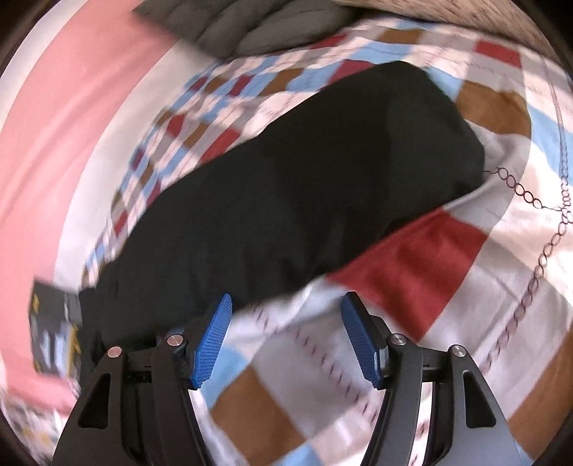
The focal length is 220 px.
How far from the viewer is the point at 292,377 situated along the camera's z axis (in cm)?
11.6

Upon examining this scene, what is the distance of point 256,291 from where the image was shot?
0.12 metres

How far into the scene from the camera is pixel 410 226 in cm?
10.0

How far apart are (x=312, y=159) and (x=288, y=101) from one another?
6.45 inches

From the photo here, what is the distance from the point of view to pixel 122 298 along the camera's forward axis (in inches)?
6.30

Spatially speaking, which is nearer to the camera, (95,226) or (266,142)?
(266,142)

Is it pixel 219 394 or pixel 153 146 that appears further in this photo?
pixel 153 146

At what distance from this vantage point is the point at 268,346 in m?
0.13

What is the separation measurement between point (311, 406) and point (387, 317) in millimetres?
68

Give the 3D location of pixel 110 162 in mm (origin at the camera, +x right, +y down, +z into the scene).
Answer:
(-570, -256, 516)

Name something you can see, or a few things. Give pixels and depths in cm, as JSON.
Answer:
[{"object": "quilt", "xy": [422, 258], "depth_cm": 10.2}]

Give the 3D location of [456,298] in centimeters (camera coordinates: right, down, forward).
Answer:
(8.6, 2.9, 8.4)

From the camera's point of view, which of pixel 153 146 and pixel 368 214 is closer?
pixel 368 214

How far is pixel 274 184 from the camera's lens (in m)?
0.15

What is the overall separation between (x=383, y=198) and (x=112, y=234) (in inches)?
25.94

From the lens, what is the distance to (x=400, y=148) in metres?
0.10

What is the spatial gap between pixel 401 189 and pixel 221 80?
57.5 centimetres

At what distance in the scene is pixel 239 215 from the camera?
145 millimetres
